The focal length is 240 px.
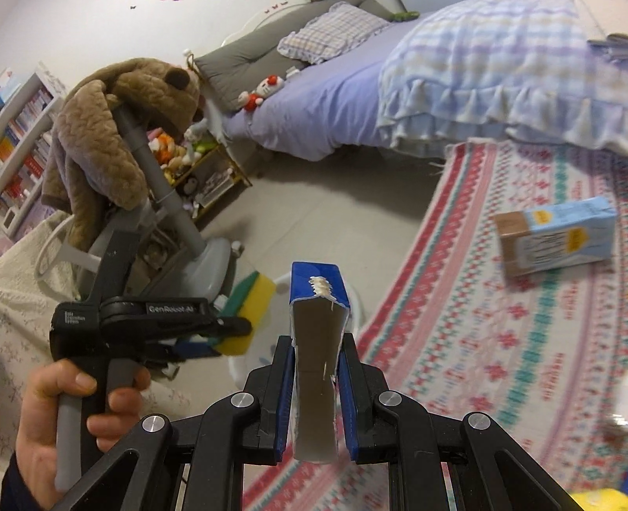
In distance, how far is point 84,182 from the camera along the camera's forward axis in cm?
57.2

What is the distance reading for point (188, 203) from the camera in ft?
4.496

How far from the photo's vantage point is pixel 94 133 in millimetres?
509

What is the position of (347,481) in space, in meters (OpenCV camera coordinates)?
(0.024, 0.177, 0.176)

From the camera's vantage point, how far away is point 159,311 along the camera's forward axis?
7.19 inches

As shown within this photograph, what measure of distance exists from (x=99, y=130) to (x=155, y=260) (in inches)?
35.32

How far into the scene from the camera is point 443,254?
10.83 inches

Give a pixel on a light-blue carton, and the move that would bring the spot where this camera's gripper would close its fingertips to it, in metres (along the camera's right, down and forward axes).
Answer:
[557,236], offset (0.194, -0.059, 0.036)

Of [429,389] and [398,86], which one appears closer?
[429,389]

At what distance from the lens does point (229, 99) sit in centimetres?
125.1

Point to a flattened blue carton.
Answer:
[318,350]

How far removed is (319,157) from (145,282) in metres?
1.067

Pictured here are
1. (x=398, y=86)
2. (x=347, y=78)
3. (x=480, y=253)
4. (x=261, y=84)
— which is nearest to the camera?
(x=480, y=253)

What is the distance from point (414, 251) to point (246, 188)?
1510 mm

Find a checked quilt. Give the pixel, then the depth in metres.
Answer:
[491,71], 0.266 metres

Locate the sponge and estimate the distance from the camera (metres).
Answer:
[251, 307], 0.268 metres

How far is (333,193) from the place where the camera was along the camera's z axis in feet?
3.615

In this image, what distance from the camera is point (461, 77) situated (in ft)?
1.021

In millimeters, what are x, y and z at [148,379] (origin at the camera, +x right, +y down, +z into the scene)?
(-134, 92, 178)

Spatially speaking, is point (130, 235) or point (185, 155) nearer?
point (130, 235)

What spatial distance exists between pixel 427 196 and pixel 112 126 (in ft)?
3.176
